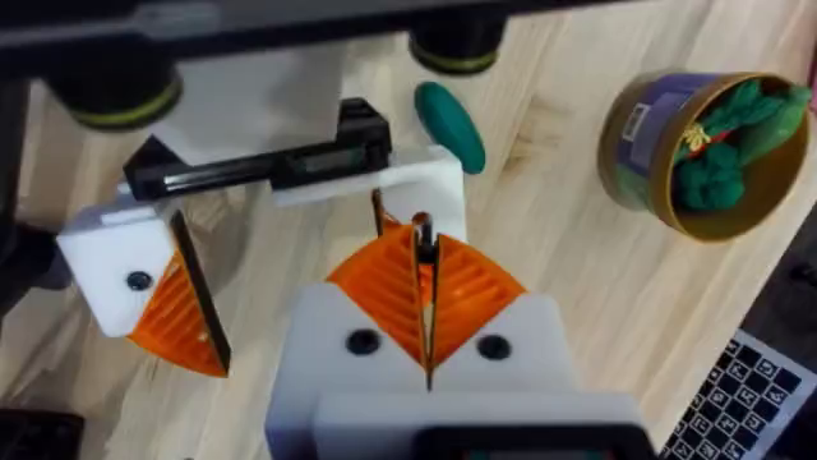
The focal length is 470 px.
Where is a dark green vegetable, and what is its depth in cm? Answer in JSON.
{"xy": [449, 123], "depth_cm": 36.9}
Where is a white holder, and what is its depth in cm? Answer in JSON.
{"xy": [428, 180], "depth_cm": 21.3}
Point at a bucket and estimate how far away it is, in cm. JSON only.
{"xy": [645, 133], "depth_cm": 38.9}
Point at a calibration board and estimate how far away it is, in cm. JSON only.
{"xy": [753, 396], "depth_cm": 136.1}
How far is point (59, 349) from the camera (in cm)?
38.5
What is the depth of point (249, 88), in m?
0.125
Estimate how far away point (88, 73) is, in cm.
6.8
